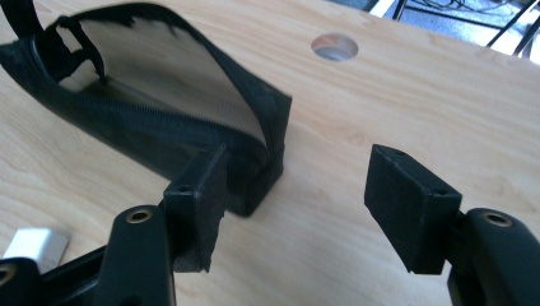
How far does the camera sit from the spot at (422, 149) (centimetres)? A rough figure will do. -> I'd say 21 centimetres.
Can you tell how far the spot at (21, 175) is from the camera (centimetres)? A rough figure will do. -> 20 centimetres, roughly.
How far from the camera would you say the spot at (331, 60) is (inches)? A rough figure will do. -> 11 inches, roughly.
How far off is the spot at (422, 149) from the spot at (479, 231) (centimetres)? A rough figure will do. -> Somewhere around 17 centimetres.
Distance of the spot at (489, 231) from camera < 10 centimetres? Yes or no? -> Yes.
